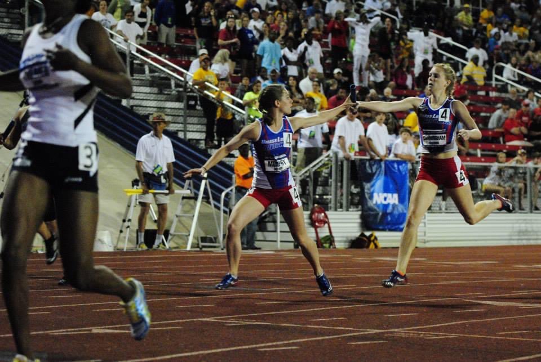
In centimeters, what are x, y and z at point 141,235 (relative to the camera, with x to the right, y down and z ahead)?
(-229, 96, 1750)

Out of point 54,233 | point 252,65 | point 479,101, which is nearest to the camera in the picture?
point 54,233

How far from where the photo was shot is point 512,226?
23.1 m

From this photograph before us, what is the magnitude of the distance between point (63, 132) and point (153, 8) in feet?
62.9

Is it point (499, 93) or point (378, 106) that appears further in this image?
point (499, 93)

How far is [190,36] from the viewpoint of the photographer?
24859 mm

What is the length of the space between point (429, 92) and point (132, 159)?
992 centimetres

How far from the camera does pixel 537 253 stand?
1933cm

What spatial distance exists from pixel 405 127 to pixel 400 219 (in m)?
1.97

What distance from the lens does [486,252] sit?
63.0ft

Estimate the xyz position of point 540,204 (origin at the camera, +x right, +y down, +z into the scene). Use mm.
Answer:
(6357, 558, 23203)

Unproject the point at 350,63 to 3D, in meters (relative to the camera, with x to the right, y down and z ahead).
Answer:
(2.15, -3.15, 26.30)

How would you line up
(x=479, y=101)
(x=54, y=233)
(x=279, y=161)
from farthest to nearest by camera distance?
(x=479, y=101) → (x=54, y=233) → (x=279, y=161)

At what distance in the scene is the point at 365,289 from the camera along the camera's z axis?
10.8 metres

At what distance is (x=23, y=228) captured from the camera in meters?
5.17

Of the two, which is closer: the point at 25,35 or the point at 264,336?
the point at 25,35

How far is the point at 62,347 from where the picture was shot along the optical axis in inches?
246

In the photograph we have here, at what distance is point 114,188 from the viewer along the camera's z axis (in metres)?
19.0

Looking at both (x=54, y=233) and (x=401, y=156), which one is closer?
(x=54, y=233)

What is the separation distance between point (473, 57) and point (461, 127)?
24.9 feet

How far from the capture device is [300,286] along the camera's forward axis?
36.0 feet

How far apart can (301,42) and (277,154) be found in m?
15.6

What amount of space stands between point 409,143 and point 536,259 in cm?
445
